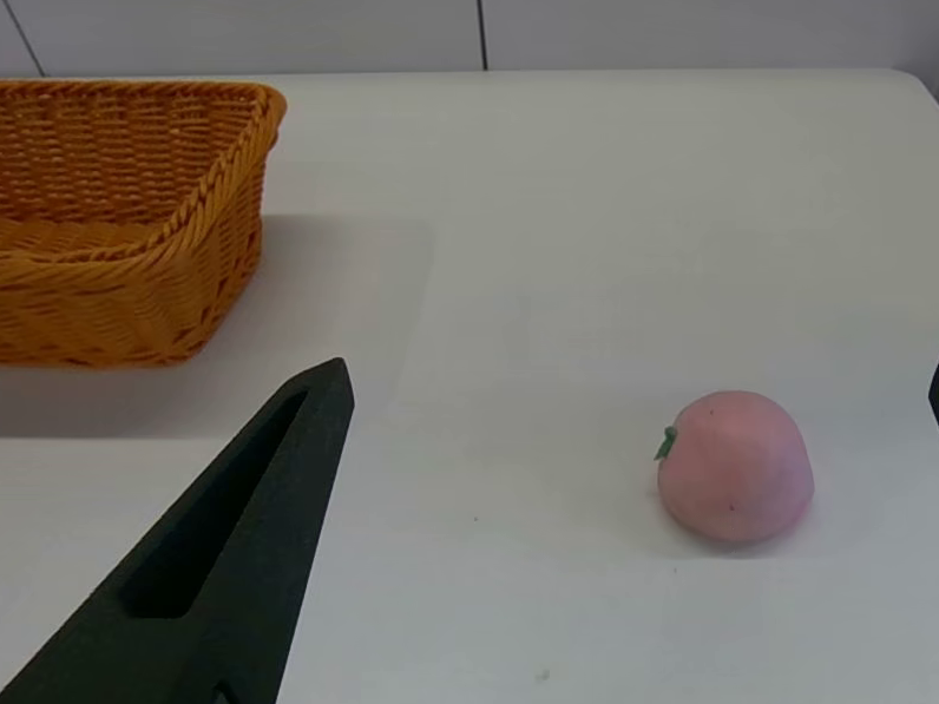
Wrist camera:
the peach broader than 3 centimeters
Yes
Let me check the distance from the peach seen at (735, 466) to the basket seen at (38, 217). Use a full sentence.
The segment joining the peach and the basket has a length of 47.3 centimeters.
